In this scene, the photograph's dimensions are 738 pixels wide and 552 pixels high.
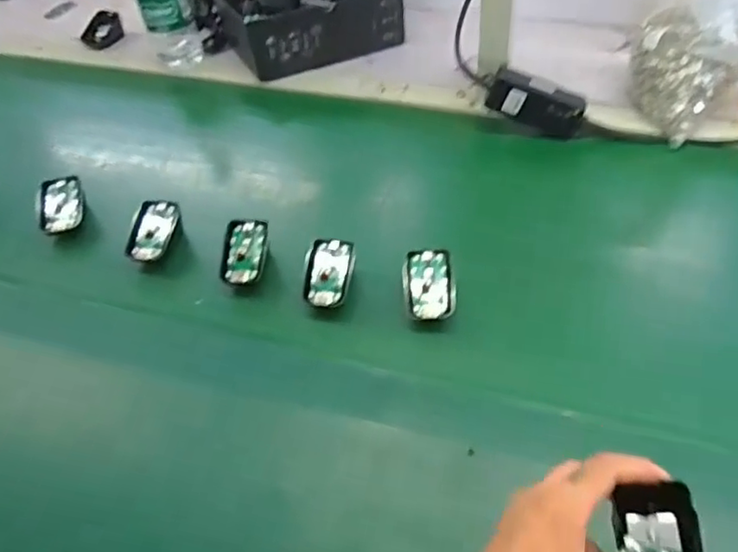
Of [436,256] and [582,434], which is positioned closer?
[436,256]

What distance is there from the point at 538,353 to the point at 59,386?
0.536m

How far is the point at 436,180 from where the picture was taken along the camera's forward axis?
109.5 cm

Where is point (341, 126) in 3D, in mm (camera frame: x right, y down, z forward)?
(-46, -260, 1035)

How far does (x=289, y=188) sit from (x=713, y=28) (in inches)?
19.61

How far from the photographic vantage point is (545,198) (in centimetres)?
105.5

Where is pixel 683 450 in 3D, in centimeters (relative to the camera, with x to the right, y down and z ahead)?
(31.9, 17.6, 61.0)

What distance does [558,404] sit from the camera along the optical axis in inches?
26.63

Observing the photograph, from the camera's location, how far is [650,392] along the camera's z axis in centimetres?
66.0

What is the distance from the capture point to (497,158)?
3.422ft

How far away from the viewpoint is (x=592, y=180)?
98.8 centimetres

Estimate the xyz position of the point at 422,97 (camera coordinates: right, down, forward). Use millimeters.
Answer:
(73, -246, 810)

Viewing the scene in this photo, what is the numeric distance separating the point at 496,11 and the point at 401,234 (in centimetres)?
53.7

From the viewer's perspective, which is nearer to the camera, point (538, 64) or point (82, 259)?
point (82, 259)

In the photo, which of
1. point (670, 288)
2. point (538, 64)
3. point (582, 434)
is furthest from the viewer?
point (670, 288)

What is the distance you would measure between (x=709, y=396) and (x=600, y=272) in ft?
1.448

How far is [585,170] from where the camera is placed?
974 millimetres

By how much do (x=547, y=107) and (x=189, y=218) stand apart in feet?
1.414

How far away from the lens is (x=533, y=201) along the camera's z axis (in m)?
1.068

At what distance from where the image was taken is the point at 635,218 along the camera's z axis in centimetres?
97.2

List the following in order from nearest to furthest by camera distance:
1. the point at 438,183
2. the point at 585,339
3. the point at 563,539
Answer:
the point at 563,539 → the point at 585,339 → the point at 438,183

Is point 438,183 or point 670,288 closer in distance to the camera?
point 670,288

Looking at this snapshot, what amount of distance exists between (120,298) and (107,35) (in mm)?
517
